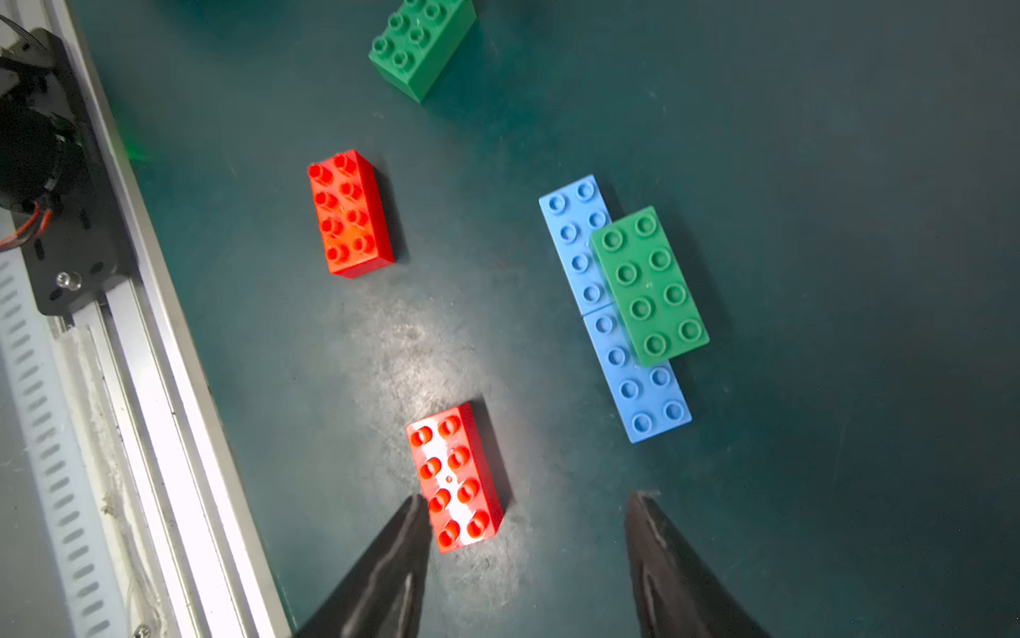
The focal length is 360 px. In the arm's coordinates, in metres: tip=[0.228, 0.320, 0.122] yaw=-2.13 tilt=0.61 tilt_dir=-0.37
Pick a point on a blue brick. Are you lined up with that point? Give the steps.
Blue brick: at (646, 388)
Where the gripper would land if lowered straight down: (540, 438)
Gap right in the image ≈ 0.054 m
Gap up in the image ≈ 0.028 m
Image right, in the arm's axes = (cos(yaw), sin(yaw)) = (cos(-2.13), sin(-2.13)) = (-0.531, -0.848)
Image up, in the arm's axes = (-sin(yaw), cos(yaw)) = (0.848, -0.531)
Move = gap right × image right + gap up × image up = 0.054 × (-0.531, -0.848) + 0.028 × (0.848, -0.531) = (-0.005, -0.061) m
Target = tip + move = (0.228, 0.320) + (-0.005, -0.061) = (0.223, 0.259) m
Distance to move = √((-0.005)² + (-0.061)²) = 0.061 m
Lined up (within 0.02 m)? 0.061 ≥ 0.02, so no
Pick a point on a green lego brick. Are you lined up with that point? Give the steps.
Green lego brick: at (632, 249)
Where the gripper would land if lowered straight down: (540, 438)
Gap right in the image ≈ 0.046 m
Gap up in the image ≈ 0.092 m
Image right, in the arm's axes = (cos(yaw), sin(yaw)) = (cos(-2.13), sin(-2.13)) = (-0.531, -0.848)
Image up, in the arm's axes = (-sin(yaw), cos(yaw)) = (0.848, -0.531)
Move = gap right × image right + gap up × image up = 0.046 × (-0.531, -0.848) + 0.092 × (0.848, -0.531) = (0.054, -0.088) m
Target = tip + move = (0.228, 0.320) + (0.054, -0.088) = (0.282, 0.232) m
Distance to move = √(0.054² + (-0.088)²) = 0.103 m
Lined up (within 0.02 m)? 0.103 ≥ 0.02, so no
